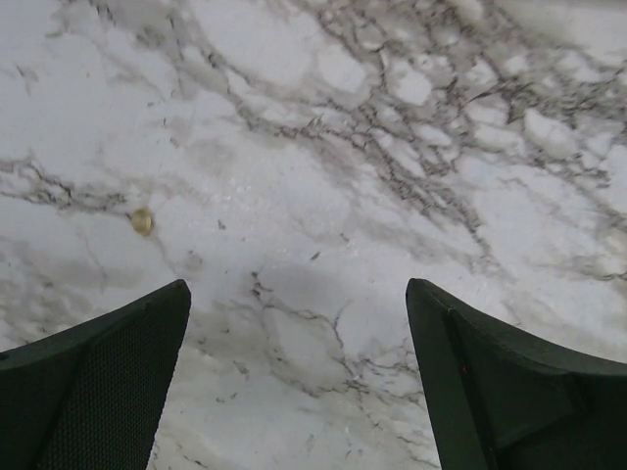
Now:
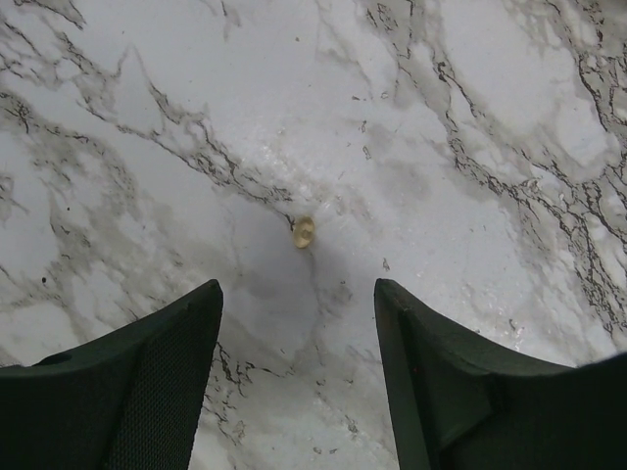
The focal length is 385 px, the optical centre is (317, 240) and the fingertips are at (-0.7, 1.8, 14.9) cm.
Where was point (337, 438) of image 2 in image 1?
[233, 383]
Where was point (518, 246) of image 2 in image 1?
[325, 173]
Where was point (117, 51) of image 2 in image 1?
out of view
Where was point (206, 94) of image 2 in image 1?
[27, 141]
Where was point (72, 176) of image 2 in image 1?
out of view
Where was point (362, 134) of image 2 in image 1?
[166, 130]
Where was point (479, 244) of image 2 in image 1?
[292, 182]
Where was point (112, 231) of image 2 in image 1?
out of view
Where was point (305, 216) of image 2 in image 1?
[141, 209]
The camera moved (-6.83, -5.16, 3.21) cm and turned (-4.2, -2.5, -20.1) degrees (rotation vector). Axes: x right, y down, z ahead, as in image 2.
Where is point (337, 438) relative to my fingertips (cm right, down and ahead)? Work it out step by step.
Match in image 1: (233, 383)
Lens distortion: small
With the camera's turn undone = (233, 383) rotated by (4.2, 2.5, 20.1) degrees = (214, 318)
Disparity in x = 214 - 337 = -123 px
Pixels from centre = 214 - 317 = -103 px
Depth = (focal length * move right - pixels from centre * move ahead) / disparity = (385 * (-6.83) - (-103) * 3.21) / (-123) = (-2629.55 - (-330.63)) / (-123) = -2298.92 / (-123) = 18.7 cm
Right of the camera = (x - centre x) * depth / focal length = (337 - 317) * 18.7 / 385 = 1.0 cm
Down from the camera = (y - centre y) * depth / focal length = (438 - 240) * 18.7 / 385 = 9.6 cm
Offset = (right, down, depth) - fingertips = (1.0, 9.6, 18.7) - (-0.7, 1.8, 14.9) = (1.7, 7.8, 3.8) cm
Between the fingers? no
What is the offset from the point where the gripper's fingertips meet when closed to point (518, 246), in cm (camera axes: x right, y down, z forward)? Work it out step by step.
Match in image 1: (325, 173)
Lens distortion: small
With the camera's turn undone = (325, 173) rotated by (4.2, 2.5, 20.1) degrees = (370, 154)
Disparity in x = 370 - 518 = -148 px
Pixels from centre = 370 - 317 = 53 px
Depth = (focal length * move right - pixels from centre * move ahead) / disparity = (385 * (-6.83) - 53 * 3.21) / (-148) = (-2629.55 - 170.13) / (-148) = -2799.68 / (-148) = 18.9 cm
Right of the camera = (x - centre x) * depth / focal length = (518 - 317) * 18.9 / 385 = 9.9 cm
Down from the camera = (y - centre y) * depth / focal length = (246 - 240) * 18.9 / 385 = 0.3 cm
Offset = (right, down, depth) - fingertips = (9.9, 0.3, 18.9) - (-0.7, 1.8, 14.9) = (10.6, -1.5, 4.0) cm
Between the fingers? no
